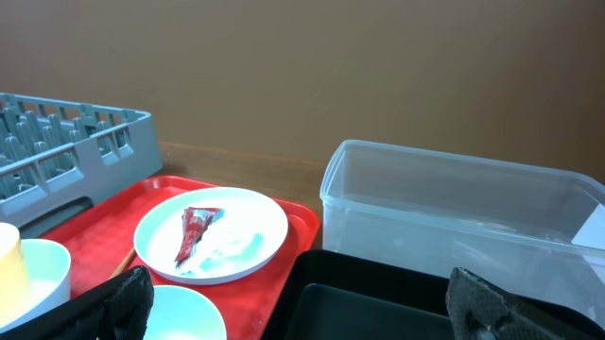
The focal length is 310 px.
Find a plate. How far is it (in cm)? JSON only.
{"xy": [244, 236], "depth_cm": 39.2}
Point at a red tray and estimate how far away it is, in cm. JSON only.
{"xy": [95, 235], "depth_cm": 38.3}
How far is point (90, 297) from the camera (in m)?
0.070
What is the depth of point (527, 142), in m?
0.532
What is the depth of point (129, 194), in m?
0.457
